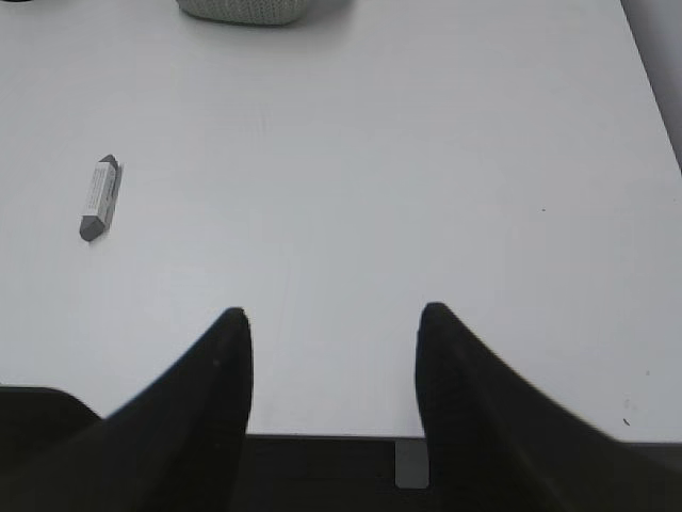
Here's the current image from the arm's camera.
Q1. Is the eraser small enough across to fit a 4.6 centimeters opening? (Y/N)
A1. Y

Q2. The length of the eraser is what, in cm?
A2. 6.5 centimeters

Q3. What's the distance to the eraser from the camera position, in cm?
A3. 35.9 centimeters

